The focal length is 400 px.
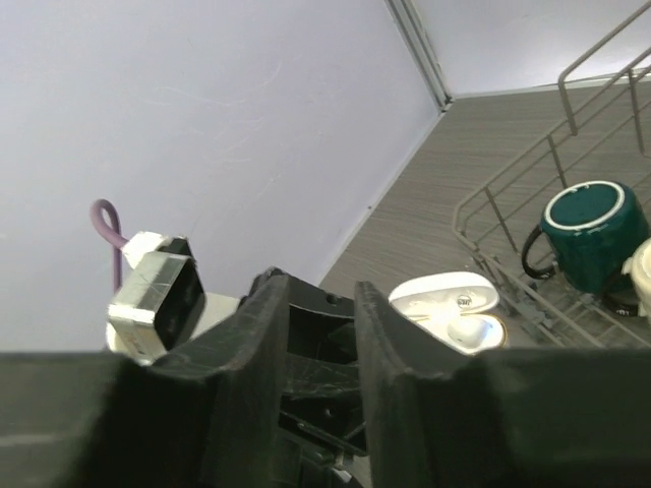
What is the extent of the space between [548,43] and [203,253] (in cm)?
68.8

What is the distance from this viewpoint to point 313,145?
744 mm

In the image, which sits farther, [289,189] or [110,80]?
[289,189]

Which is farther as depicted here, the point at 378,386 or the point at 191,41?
the point at 191,41

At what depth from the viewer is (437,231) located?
641mm

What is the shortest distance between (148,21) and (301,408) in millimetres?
576

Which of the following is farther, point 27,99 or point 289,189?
point 289,189

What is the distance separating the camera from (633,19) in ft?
1.721

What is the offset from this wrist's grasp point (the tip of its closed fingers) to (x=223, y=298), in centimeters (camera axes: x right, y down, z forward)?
(-5.5, 1.3, 7.4)

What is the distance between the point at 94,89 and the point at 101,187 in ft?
0.425

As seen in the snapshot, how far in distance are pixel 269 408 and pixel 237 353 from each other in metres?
0.035

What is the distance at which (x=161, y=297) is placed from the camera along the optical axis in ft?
0.563

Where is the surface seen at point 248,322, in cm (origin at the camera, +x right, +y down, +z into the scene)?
(-2.0, 2.0, 10.1)

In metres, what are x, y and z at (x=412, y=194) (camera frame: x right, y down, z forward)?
(0.157, -0.090, 0.733)

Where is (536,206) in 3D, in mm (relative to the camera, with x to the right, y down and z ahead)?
(298, -52, 563)

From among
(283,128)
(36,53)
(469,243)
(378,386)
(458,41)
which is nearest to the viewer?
(378,386)

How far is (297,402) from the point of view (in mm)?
194

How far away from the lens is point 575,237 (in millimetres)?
369

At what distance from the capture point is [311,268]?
2.617 ft

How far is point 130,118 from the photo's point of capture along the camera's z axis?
0.559 metres

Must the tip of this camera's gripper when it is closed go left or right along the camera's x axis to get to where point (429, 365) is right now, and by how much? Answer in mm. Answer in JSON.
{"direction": "right", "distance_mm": 22}

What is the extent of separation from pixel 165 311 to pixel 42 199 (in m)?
0.465

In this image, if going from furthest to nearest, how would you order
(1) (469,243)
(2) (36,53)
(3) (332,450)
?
(2) (36,53)
(1) (469,243)
(3) (332,450)

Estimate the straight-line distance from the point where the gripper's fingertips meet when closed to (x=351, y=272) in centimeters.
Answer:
54.9

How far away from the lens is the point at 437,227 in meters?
0.646

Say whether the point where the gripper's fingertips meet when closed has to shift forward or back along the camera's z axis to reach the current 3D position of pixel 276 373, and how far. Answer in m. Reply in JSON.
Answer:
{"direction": "back", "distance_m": 0.029}

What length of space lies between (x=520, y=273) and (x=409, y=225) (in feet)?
0.716
